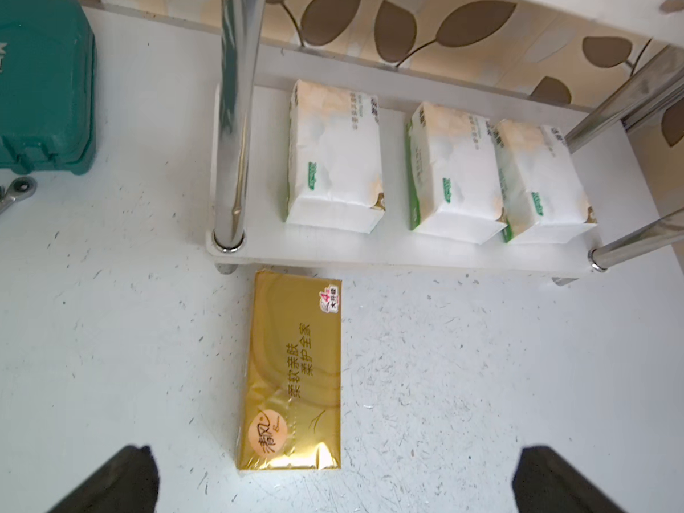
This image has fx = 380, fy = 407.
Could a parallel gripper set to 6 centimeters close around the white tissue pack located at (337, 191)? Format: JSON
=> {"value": false}
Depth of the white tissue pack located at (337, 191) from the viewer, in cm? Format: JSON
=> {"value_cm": 34.4}
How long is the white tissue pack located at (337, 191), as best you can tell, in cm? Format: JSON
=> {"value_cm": 13.3}
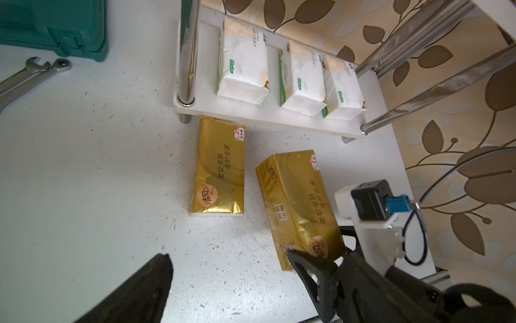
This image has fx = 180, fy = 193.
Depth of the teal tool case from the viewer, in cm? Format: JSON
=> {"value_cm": 27.6}
